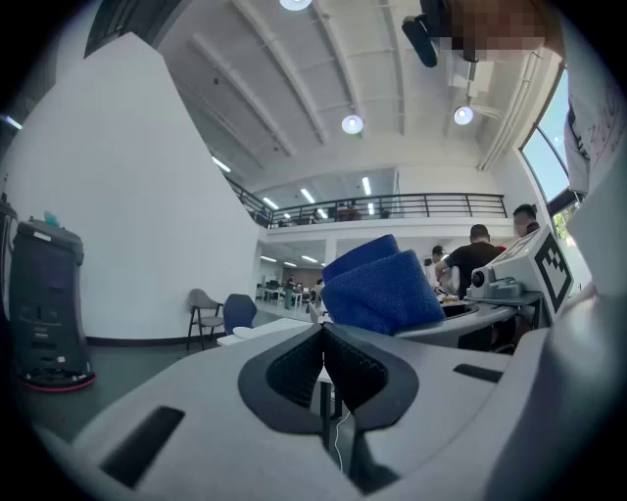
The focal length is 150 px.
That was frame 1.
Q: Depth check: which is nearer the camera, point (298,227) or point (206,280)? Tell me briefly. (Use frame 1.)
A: The nearer one is point (206,280).
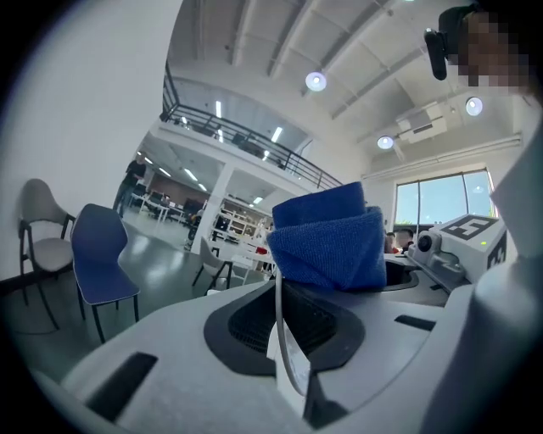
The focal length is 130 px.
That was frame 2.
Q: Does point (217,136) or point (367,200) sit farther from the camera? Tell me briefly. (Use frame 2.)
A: I'd go with point (367,200).
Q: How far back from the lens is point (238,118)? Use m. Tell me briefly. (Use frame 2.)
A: Its depth is about 4.90m.
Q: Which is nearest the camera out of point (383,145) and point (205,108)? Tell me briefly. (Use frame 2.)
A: Point (383,145), it seems.
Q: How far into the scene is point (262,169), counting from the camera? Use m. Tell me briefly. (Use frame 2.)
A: I'd say 3.27m.
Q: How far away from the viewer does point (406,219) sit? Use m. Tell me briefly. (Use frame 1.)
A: It's roughly 3.39m from the lens.
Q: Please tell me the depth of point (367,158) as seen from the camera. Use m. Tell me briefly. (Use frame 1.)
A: 4.33m.
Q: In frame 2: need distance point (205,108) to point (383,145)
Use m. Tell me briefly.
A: It's about 7.33m.
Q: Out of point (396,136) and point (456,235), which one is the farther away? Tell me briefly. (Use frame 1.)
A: My answer is point (396,136).
